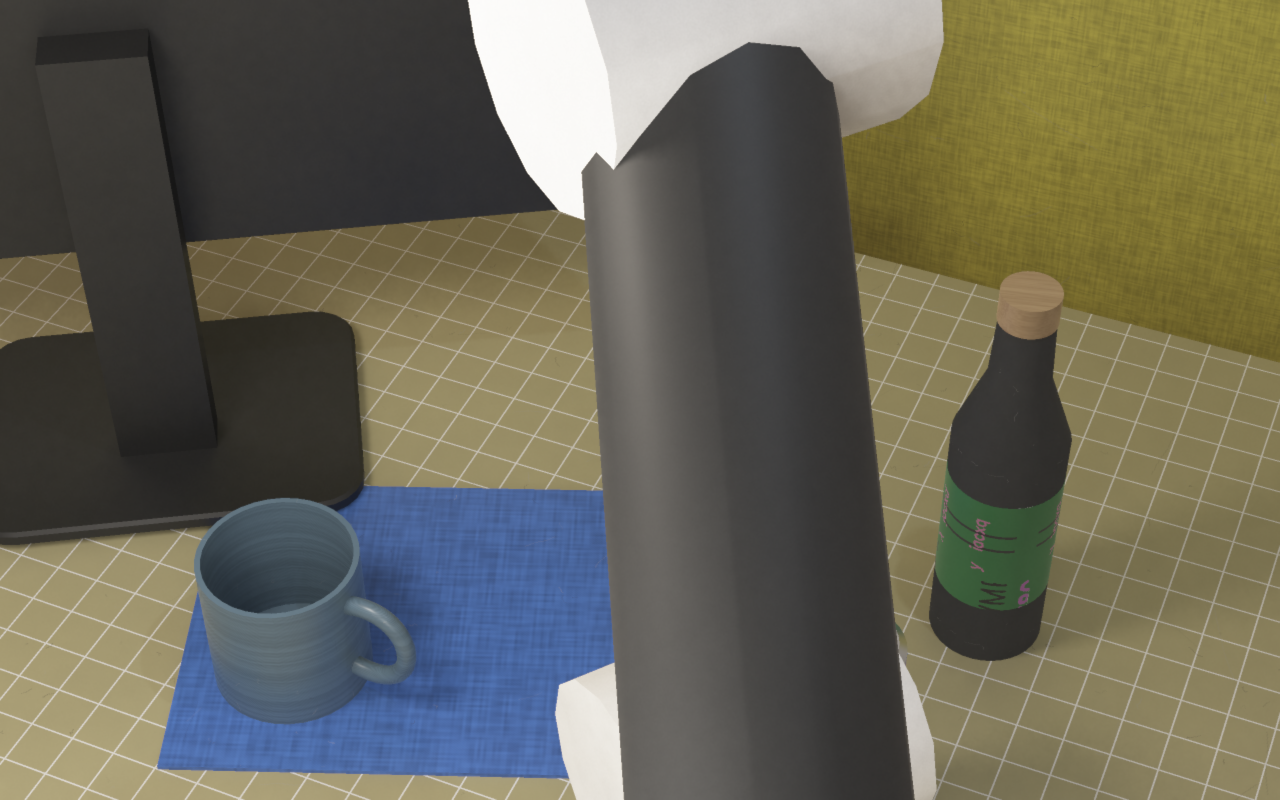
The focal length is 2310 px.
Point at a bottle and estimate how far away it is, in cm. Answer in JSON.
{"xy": [1004, 484], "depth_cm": 113.9}
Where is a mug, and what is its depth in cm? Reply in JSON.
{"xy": [302, 643], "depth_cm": 115.6}
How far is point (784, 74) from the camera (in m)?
0.711
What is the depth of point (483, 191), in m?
1.267
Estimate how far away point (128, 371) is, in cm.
128.4
